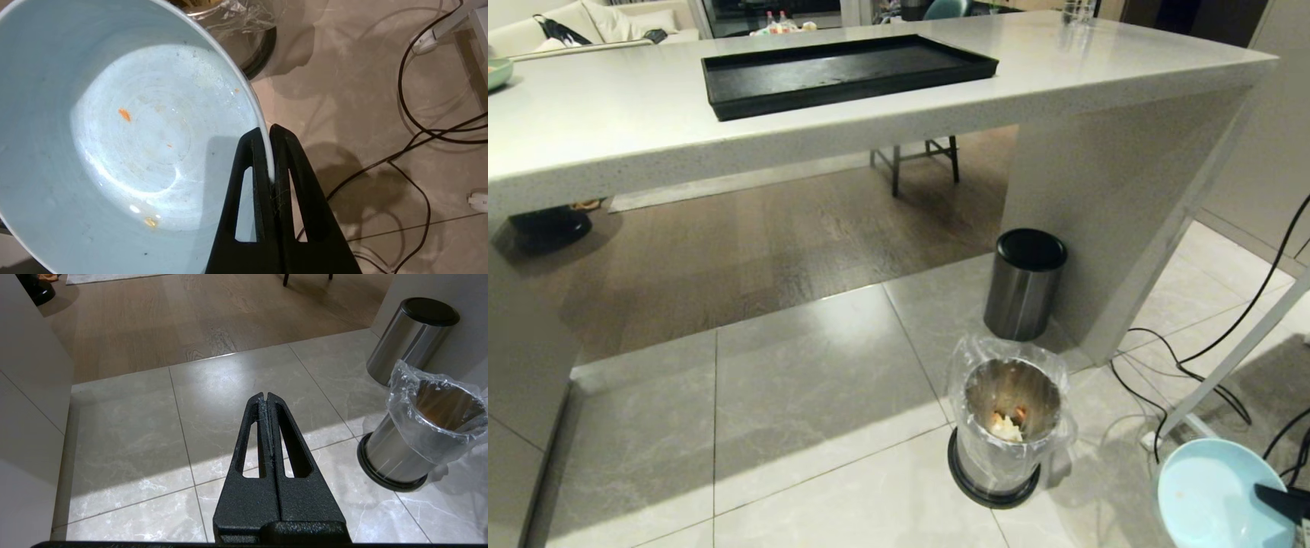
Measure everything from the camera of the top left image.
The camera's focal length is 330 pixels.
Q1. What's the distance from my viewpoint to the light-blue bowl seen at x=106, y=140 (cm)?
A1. 16.1 centimeters

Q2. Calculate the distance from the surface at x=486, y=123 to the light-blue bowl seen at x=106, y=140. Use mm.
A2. 769 millimeters

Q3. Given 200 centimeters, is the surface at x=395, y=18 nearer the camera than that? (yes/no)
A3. Yes

